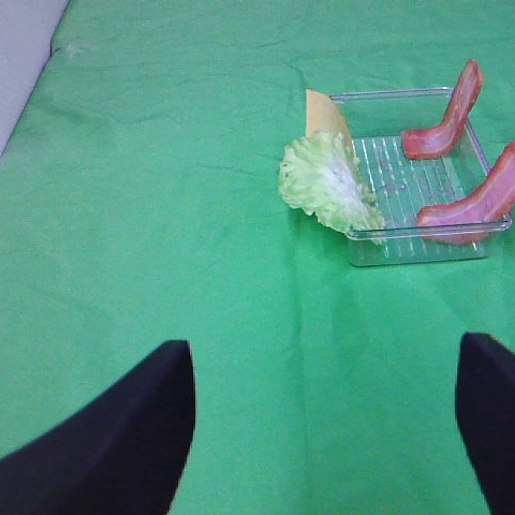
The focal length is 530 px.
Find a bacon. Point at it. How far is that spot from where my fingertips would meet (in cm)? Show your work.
Where the fingertips would meet: pixel (321, 373), depth ≈ 12.1 cm
Bacon: pixel (432, 142), depth ≈ 54.5 cm
Ahead = object depth - fingertip depth = 54.5 - 12.1 = 42.4 cm
Right of the fingertips ≈ 11.4 cm
Down from the fingertips ≈ -12.6 cm
Distance = √(ahead² + right² + down²) = √(42.4² + 11.4² + (-12.6)²) = 45.7 cm
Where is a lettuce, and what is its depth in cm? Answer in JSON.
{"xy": [320, 182], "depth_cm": 43.5}
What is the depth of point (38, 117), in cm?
58.9
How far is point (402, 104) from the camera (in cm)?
54.8
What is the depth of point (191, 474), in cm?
34.0
